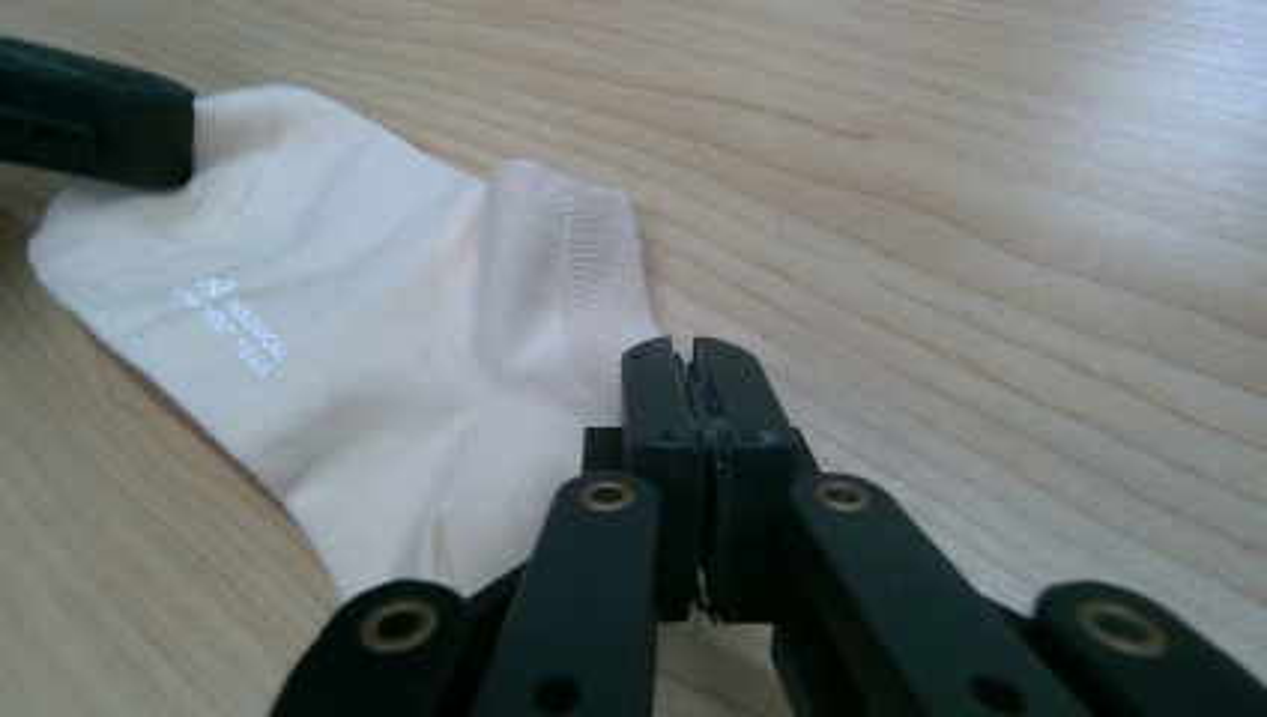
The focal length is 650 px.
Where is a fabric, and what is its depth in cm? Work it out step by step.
Location: (380, 309)
Edges: (222, 442), (513, 163)
Size in the image = √((513 − 222)² + (442 − 163)²) = 403 px
Physical size ≈ 8.1 cm
Distance = focal length × physical size / size in the image = 650 × 8.1 / 403 = 13.1 cm
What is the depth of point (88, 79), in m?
0.155
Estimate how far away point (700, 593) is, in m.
0.080
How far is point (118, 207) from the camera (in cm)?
16.9
